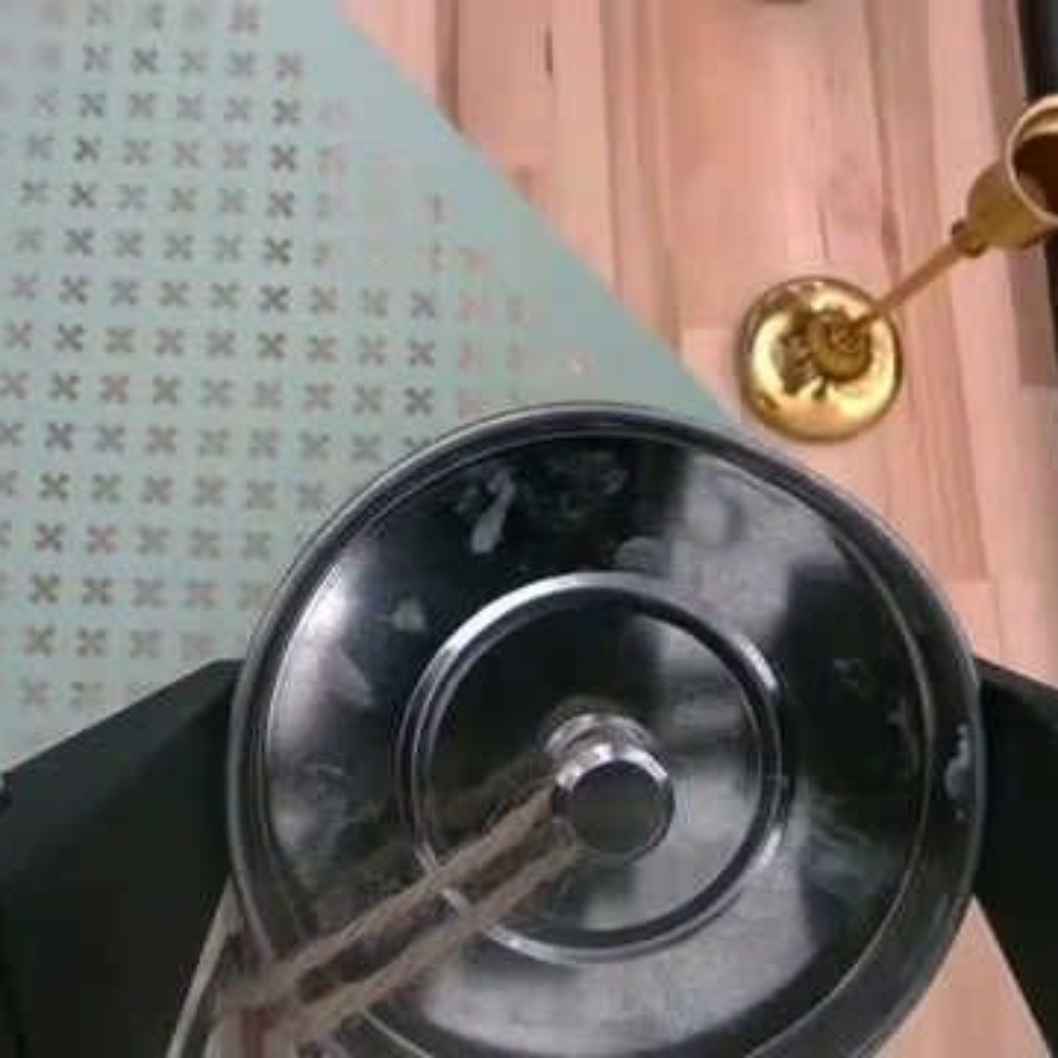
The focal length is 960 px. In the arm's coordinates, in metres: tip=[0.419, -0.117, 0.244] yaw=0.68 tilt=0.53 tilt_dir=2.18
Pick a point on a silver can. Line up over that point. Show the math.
Silver can: pixel (601, 747)
Where the gripper would land: (592, 701)
Error right in the picture ≈ -0.001 m
Error up in the picture ≈ -0.004 m
Picture right, in the arm's axes = (cos(yaw), sin(yaw)) = (cos(0.68), sin(0.68)) = (0.778, 0.629)
Picture up, in the arm's axes = (-sin(yaw), cos(yaw)) = (-0.629, 0.778)
Move = error right * picture right + error up * picture up = -0.001 * (0.778, 0.629) + (-0.004) * (-0.629, 0.778) = (0.002, -0.004) m
Target = tip + move = (0.419, -0.117) + (0.002, -0.004) = (0.421, -0.121) m
Distance to move = sqrt(0.002^2 + (-0.004)^2) = 0.004 m
Lined up already (within 0.02 m)? 0.004 < 0.02, so yes
